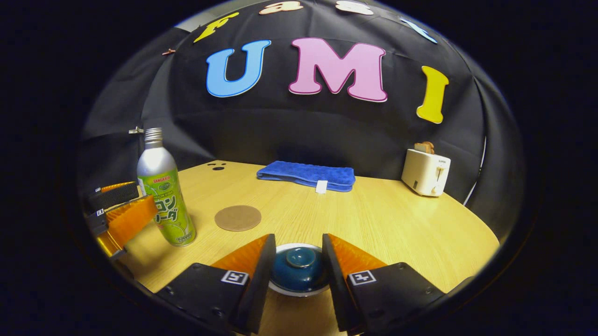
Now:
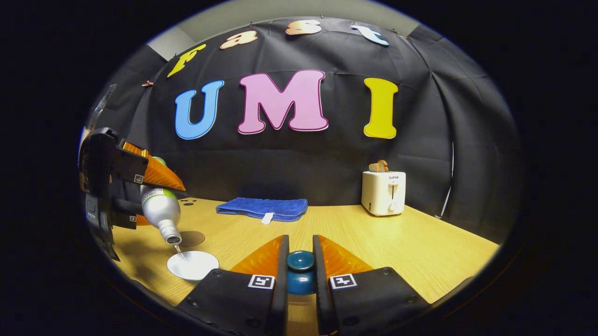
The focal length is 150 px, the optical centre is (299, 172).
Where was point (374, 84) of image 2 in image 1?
[430, 72]
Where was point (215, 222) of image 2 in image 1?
[262, 190]
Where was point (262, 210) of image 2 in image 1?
[311, 176]
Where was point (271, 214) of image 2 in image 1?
[324, 183]
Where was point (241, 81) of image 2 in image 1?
[293, 42]
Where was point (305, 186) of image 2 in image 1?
[351, 155]
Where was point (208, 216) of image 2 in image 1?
[249, 184]
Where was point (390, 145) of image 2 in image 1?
[434, 129]
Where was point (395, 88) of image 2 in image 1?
[446, 81]
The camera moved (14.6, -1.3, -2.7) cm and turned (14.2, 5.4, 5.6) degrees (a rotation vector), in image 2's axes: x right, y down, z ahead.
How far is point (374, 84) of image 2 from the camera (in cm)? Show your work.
Same point in image 1: (430, 72)
Lens distortion: too large to triangulate
Depth by eye ≈ 48.5 cm
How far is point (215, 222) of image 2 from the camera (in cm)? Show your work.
Same point in image 1: (262, 190)
Lens distortion: too large to triangulate
Depth by eye ≈ 43.0 cm
